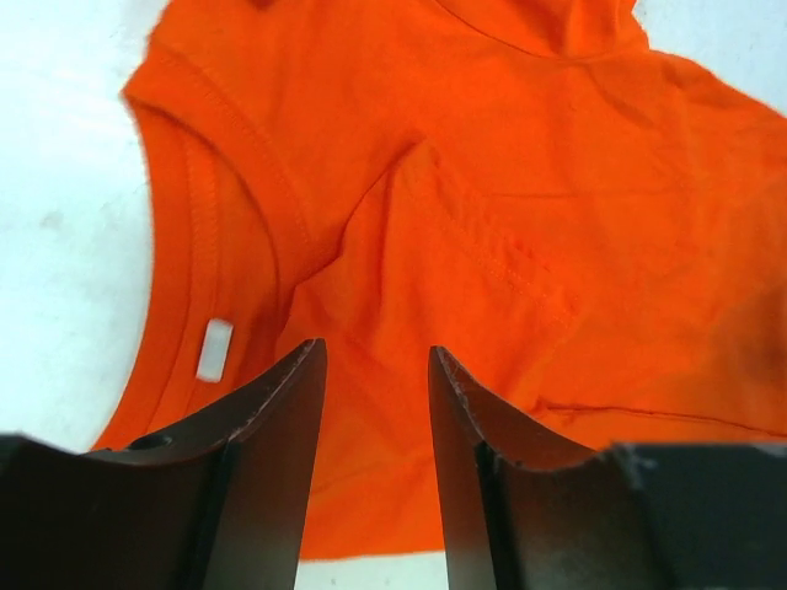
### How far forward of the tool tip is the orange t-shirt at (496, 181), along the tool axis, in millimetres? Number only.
130

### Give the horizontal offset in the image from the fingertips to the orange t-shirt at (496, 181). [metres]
0.059 right

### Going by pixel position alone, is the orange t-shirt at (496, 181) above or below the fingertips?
above

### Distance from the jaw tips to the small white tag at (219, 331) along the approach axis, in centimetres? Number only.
4.2

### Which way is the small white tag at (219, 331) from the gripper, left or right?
left

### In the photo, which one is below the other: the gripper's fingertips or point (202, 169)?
the gripper's fingertips

